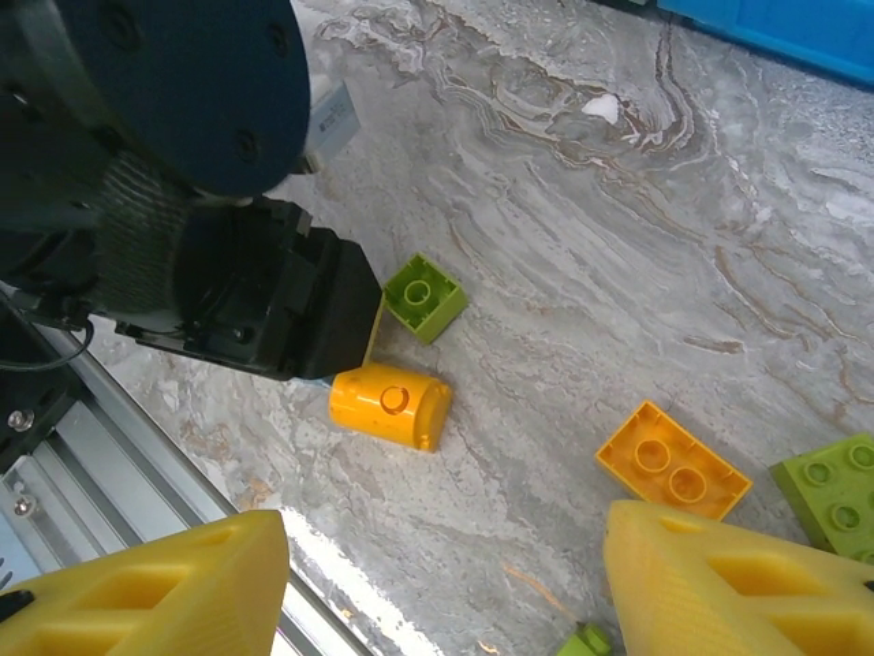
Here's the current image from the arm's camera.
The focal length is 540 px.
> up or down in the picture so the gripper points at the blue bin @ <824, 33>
The gripper should go up.
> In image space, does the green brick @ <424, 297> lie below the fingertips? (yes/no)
No.
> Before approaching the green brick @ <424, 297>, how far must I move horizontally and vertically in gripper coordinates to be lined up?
To line the gripper up with the green brick @ <424, 297> in its own frame, it should move 0.8 centimetres to the left and 2.9 centimetres down.
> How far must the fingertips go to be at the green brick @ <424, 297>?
Around 18.4 centimetres, I'd say.
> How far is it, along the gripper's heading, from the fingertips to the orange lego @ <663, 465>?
9.4 centimetres in the pointing direction.
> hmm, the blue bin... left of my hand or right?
Right, judging by the image.
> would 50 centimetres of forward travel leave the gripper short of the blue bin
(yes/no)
No.
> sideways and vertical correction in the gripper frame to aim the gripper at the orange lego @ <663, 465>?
It's 8.6 centimetres to the right and 6.4 centimetres down.
